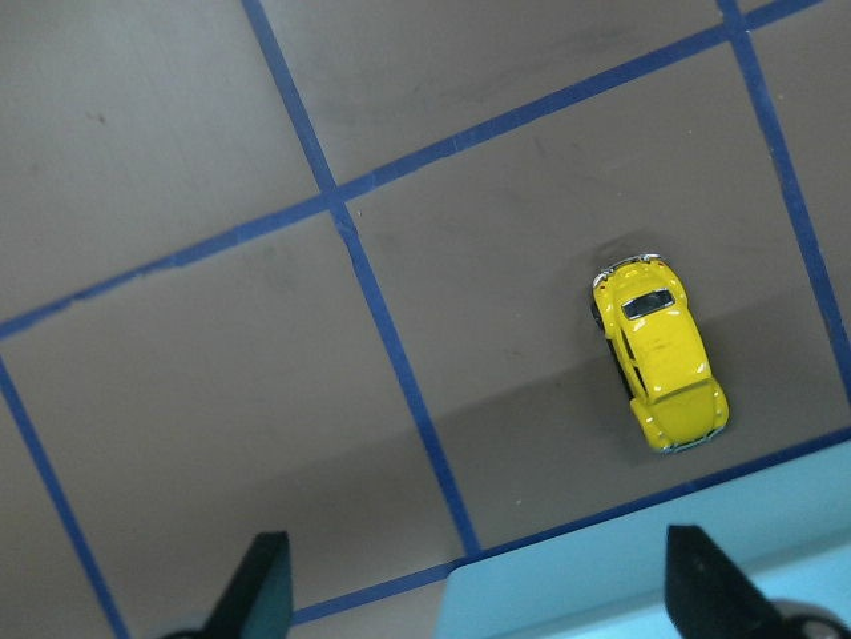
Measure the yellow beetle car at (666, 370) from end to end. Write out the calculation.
Physical size ≈ 11.1 cm
Endpoints: (622, 262), (696, 444)
Size in pixels = √((696 − 622)² + (444 − 262)²) = 196 px
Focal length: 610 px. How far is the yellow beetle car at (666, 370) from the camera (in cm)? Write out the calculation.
Depth = focal length × physical size / size in pixels = 610 × 11.1 / 196 = 34.5 cm
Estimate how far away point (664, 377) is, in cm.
32.7
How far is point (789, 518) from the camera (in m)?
0.29
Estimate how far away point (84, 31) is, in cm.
35.8
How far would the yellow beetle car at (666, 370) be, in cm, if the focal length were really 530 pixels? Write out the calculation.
Depth = focal length × physical size / size in pixels = 530 × 11.1 / 196 = 30.0 cm
